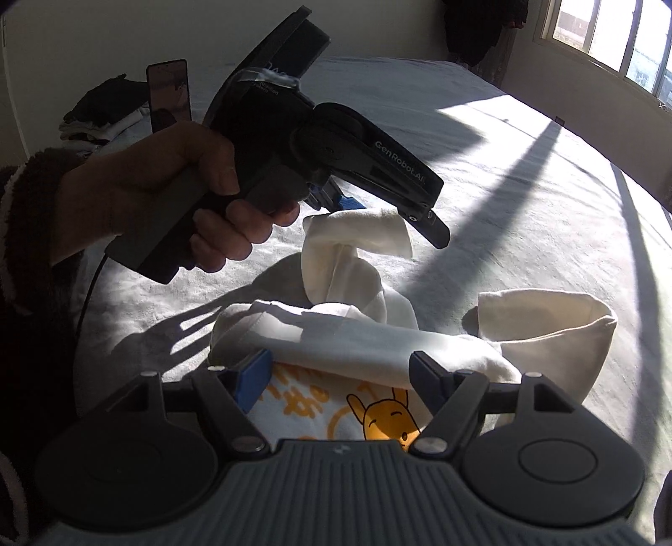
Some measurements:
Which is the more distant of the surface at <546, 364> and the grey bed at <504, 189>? The grey bed at <504, 189>
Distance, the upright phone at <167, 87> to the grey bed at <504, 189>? Around 59.8 centimetres
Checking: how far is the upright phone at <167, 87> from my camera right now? Around 39.5 centimetres
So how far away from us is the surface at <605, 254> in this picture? Around 39.6 centimetres
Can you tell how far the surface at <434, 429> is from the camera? Around 6.1 centimetres
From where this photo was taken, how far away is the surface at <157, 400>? Around 6.7 centimetres
